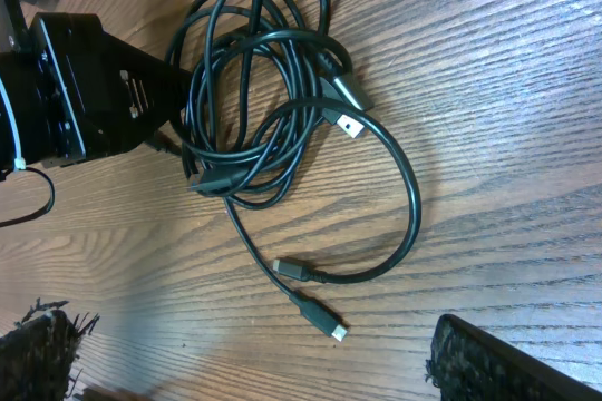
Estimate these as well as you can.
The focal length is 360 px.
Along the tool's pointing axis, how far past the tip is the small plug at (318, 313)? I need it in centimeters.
approximately 10.1 centimeters
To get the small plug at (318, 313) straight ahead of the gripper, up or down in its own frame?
down
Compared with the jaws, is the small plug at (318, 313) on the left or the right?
right
